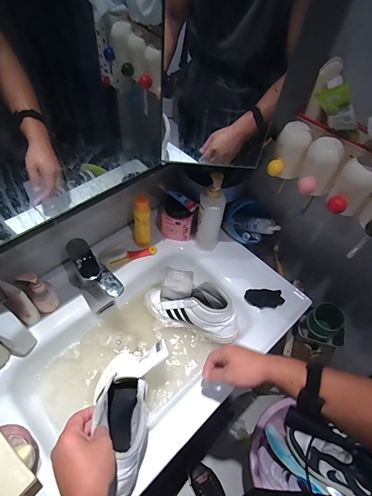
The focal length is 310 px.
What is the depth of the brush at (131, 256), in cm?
84.9
